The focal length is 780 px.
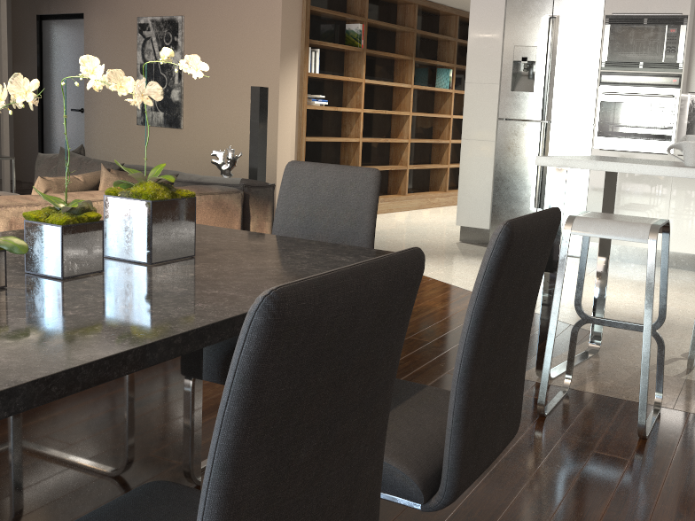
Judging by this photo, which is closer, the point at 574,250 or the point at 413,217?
the point at 574,250

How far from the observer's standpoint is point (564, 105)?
21.5 ft

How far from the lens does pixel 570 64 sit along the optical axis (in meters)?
6.48

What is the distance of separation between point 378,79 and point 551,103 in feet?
9.52

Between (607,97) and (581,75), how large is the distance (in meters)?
0.30

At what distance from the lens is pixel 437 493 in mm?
1487

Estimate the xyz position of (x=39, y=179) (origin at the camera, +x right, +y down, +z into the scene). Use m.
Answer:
(-1.46, -0.39, 3.88)

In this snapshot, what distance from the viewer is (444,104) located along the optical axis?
9.88 m

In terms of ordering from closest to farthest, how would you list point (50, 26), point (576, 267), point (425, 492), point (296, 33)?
point (425, 492), point (576, 267), point (296, 33), point (50, 26)

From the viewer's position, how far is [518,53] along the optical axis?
670 cm

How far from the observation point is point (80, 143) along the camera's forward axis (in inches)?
384

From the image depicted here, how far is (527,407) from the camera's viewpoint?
123 inches

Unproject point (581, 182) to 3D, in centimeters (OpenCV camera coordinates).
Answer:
(203, -68, 658)

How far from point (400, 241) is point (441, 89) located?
322cm

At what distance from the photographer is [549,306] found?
3.38 m

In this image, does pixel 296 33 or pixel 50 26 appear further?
pixel 50 26

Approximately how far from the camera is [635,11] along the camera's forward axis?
6.15 meters

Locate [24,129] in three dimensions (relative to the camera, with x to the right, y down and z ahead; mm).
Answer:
(-4111, -1684, 10438)

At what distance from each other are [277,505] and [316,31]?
25.3ft

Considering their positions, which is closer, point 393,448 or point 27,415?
point 393,448

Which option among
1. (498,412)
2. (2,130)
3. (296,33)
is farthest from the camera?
(2,130)

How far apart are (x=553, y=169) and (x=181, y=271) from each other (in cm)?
198

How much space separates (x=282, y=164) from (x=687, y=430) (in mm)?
5387
